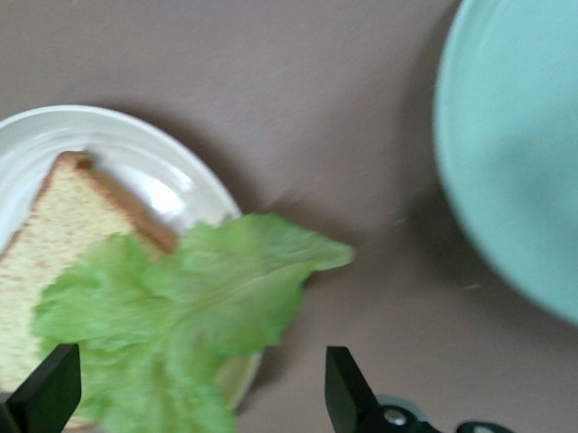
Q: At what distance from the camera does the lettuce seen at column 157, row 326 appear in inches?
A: 8.0 in.
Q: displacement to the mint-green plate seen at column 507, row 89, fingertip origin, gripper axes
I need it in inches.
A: 5.1 in right, 4.2 in up, 1.1 in forward.
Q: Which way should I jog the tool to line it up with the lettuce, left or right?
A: Left.
